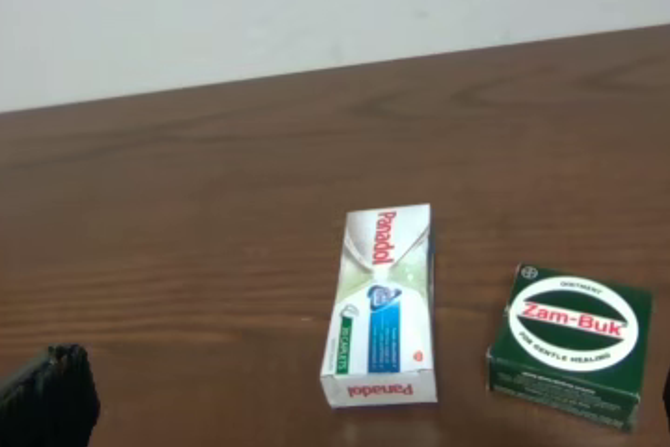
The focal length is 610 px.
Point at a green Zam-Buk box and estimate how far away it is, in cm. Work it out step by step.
Position in the image: (570, 343)
Endpoints: (500, 327), (643, 362)
Span in pixels = √((643 − 500)² + (362 − 327)²) = 147 px
Real span ≈ 6.0 cm
Depth = focal length × real span / span in pixels = 610 × 6.0 / 147 = 24.9 cm
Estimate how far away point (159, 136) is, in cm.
54.3
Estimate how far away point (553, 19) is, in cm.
58.8
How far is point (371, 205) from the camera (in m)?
0.409
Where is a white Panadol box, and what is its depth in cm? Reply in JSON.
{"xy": [380, 360], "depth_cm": 26.8}
